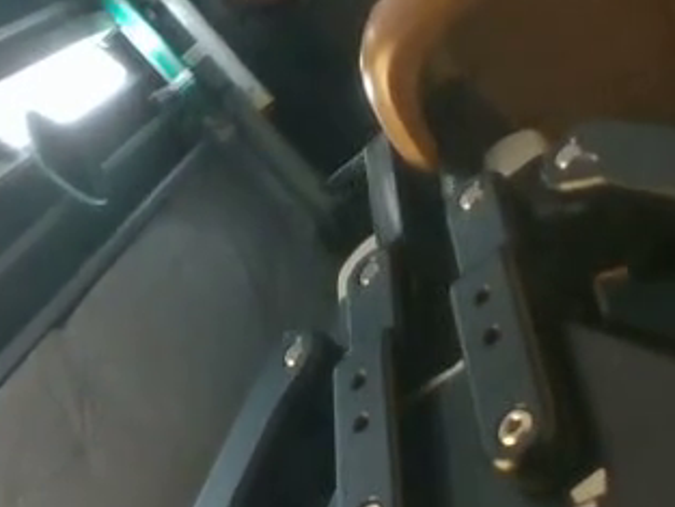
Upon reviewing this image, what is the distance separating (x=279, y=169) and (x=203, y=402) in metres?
1.209

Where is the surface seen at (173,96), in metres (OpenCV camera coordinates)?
(-0.485, -0.465, 3.899)

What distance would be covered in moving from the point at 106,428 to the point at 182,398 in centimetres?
32.4

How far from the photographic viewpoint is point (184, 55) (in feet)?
12.926

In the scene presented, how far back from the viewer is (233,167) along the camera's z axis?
400.5 cm

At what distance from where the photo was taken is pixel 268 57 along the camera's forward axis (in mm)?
4079

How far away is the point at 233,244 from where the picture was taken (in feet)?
12.091

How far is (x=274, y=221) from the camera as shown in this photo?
3997mm

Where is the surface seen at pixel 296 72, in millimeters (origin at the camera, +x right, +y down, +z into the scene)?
(-128, -559, 4097)

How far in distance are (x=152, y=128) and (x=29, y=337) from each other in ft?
3.889

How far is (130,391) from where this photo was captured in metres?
2.831

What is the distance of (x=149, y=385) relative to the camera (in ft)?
9.521

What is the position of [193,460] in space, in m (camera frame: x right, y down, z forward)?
(-0.317, 0.454, 2.843)

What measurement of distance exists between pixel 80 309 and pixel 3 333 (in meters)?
0.219

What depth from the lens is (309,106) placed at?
13.545 ft

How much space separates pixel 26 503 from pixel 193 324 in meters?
0.950

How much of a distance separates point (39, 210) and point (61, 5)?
904mm

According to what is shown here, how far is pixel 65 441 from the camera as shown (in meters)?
2.541
